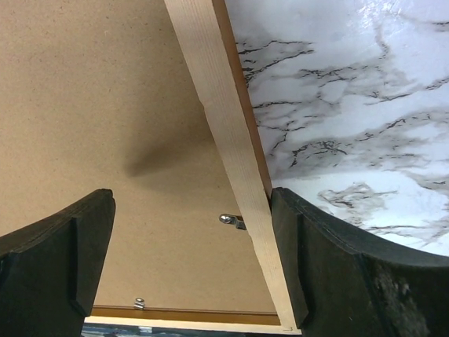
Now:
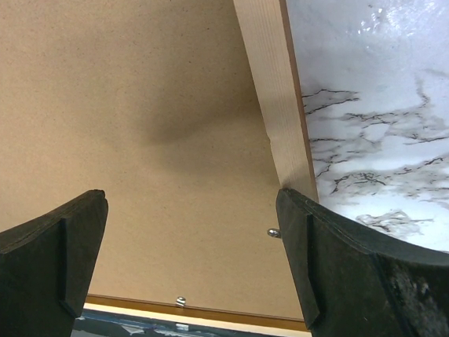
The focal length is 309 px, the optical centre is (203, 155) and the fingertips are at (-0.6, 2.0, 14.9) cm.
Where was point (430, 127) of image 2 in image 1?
[391, 83]
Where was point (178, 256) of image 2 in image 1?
[130, 250]
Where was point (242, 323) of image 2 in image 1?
[204, 321]
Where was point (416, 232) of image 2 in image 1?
[380, 206]
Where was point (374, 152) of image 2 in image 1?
[333, 115]
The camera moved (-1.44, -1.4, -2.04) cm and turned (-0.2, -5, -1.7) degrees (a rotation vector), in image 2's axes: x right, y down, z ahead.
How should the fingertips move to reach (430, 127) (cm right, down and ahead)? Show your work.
Match in image 1: (391, 83)
Lens distortion: small
With the camera's turn undone = (391, 83) rotated by (0.2, 5, 1.7) degrees = (433, 84)
Parallax in y = 84 - 127 = -43 px
Pixels from centre = 84 - 155 = -71 px
Depth = (focal length * move down - pixels from centre * move ahead) / parallax = (309 * (-1.4) - (-71) * (-2.04)) / (-43) = (-432.6 - 144.84) / (-43) = -577.44 / (-43) = 13.4 cm
Right of the camera: about 10.0 cm
Down from the camera: about -1.2 cm
From the fingertips = (right, down, depth) - fingertips = (10.0, -1.2, 13.4) - (-0.6, 2.0, 14.9) = (10.6, -3.2, -1.5) cm
Between the fingers? no
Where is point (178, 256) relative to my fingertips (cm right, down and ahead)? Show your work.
Match in image 1: (130, 250)
Lens distortion: small
With the camera's turn undone = (130, 250) rotated by (0.2, 5, 1.7) degrees = (155, 245)
Parallax in x = 155 - 178 = -23 px
Pixels from centre = 155 - 203 = -48 px
Depth = (focal length * move right - pixels from centre * move ahead) / parallax = (309 * (-1.44) - (-48) * (-2.04)) / (-23) = (-444.96 - 97.92) / (-23) = -542.88 / (-23) = 23.6 cm
Right of the camera = (x - centre x) * depth / focal length = (178 - 203) * 23.6 / 309 = -1.9 cm
Down from the camera = (y - centre y) * depth / focal length = (256 - 155) * 23.6 / 309 = 7.7 cm
From the fingertips = (right, down, depth) - fingertips = (-1.9, 7.7, 23.6) - (-0.6, 2.0, 14.9) = (-1.3, 5.7, 8.7) cm
Between the fingers? no
